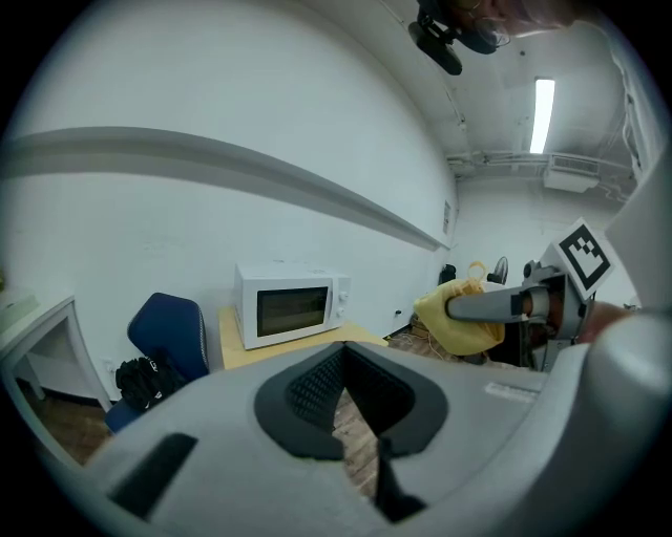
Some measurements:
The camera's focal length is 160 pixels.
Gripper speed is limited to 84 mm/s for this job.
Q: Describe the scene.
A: A wide fisheye view shows a white-walled room with a microwave on a light wooden table and a dark blue chair to its left. On the right, a gripper-like device with a black-and-white square marker is next to a yellow cloth-like item. Part of a person's face is visible at the top.
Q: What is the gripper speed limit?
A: The gripper speed limit is 84 mm/s.
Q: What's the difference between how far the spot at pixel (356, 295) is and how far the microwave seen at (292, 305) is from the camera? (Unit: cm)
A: 85.4 cm, approximately.
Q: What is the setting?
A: A white-walled indoor room
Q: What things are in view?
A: A white microwave on a light wooden table, a dark blue chair with a black item on it, a white table, a yellow cloth-like item, a black-and-white marker and a ceiling light are in view.
